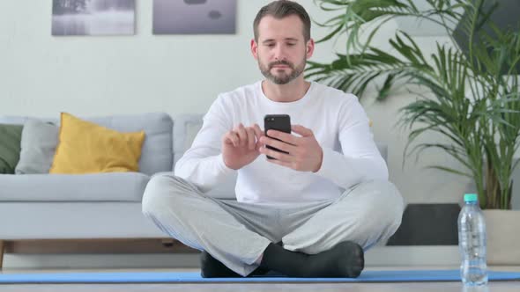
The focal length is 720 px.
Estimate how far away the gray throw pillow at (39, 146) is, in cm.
400.4
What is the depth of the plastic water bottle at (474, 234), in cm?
204.5
